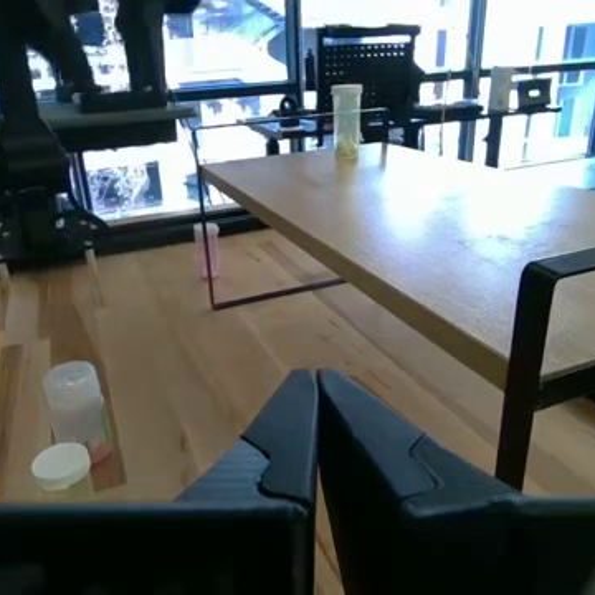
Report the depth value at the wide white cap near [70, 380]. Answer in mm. 324 millimetres.
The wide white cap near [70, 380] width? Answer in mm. 32 millimetres.
